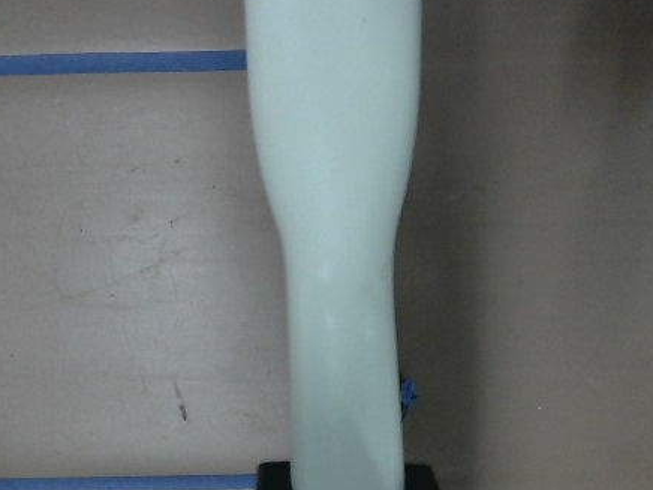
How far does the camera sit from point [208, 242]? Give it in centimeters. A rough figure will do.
Looks like 38 centimeters.

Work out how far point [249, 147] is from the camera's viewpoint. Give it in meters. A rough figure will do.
Looks like 0.37 meters.

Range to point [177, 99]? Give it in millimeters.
The camera is 359 millimeters from point [177, 99].

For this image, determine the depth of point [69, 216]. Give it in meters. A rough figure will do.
Maybe 0.37 meters.

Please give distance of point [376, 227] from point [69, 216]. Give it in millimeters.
About 270 millimeters apart.

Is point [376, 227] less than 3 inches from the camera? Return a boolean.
False

